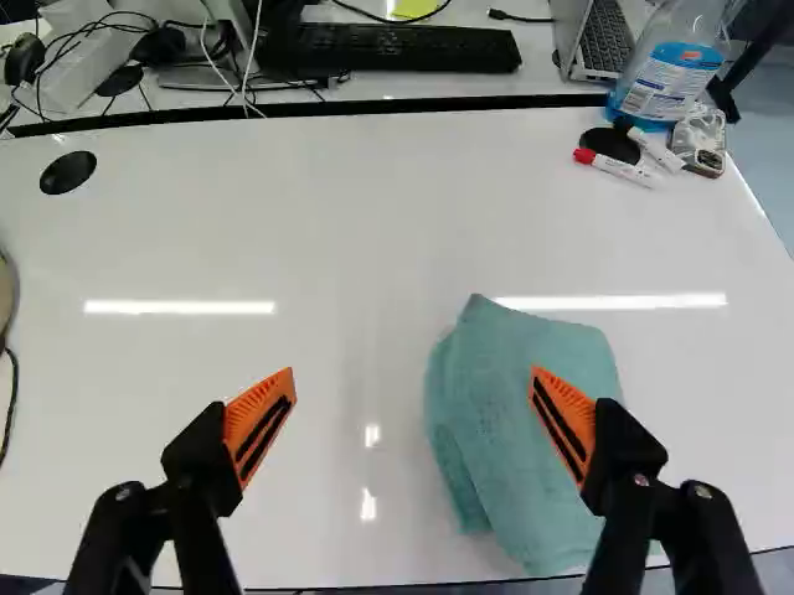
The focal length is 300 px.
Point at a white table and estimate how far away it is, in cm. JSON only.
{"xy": [336, 237], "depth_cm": 38.0}
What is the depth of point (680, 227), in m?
0.379
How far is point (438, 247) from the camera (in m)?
0.372
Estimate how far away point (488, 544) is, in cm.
25.2
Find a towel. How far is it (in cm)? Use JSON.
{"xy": [496, 409], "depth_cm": 26.5}
